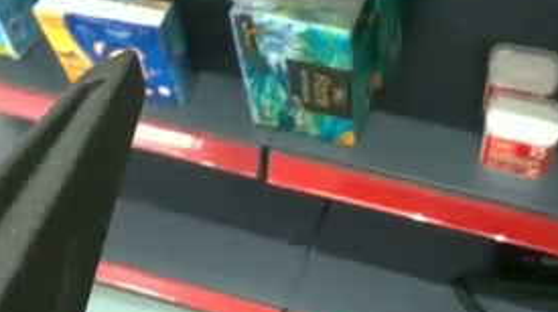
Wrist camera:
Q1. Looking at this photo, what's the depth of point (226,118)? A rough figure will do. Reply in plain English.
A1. From the viewpoint of this photo, point (226,118) is 84 centimetres away.

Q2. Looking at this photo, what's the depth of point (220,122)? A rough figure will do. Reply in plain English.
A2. From the viewpoint of this photo, point (220,122) is 84 centimetres away.

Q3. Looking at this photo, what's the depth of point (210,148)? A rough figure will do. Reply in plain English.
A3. From the viewpoint of this photo, point (210,148) is 84 centimetres away.

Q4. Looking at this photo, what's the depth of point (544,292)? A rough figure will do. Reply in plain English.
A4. From the viewpoint of this photo, point (544,292) is 102 centimetres away.

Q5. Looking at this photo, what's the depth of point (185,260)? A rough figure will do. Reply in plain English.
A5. From the viewpoint of this photo, point (185,260) is 115 centimetres away.

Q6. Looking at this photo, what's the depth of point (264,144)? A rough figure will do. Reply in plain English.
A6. From the viewpoint of this photo, point (264,144) is 81 centimetres away.

